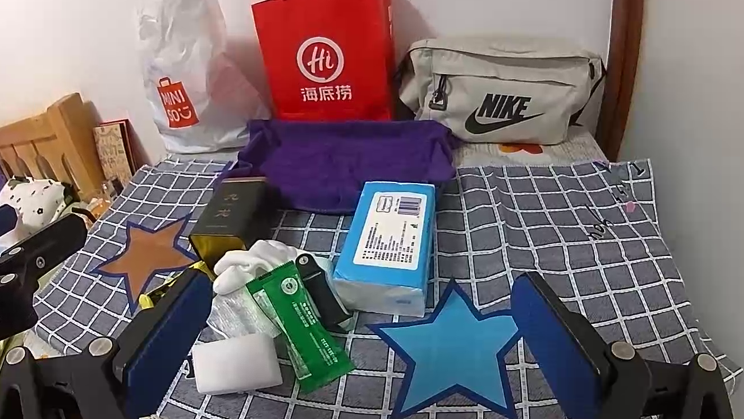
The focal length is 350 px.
Let me check the distance from the white sponge at 235,364 to the blue star at 451,351. In cm, please.
Just about 20.3 cm.
How broad is the blue tissue pack at 384,260? In cm, please.
About 9.2 cm.
I want to know how far the blue tissue pack at 384,260 is from the camera. In cm, please.
34.2 cm from the camera.
What's the z-distance of the brown star at 149,252 from the camera? In cm, please.
It's roughly 44.8 cm from the lens.
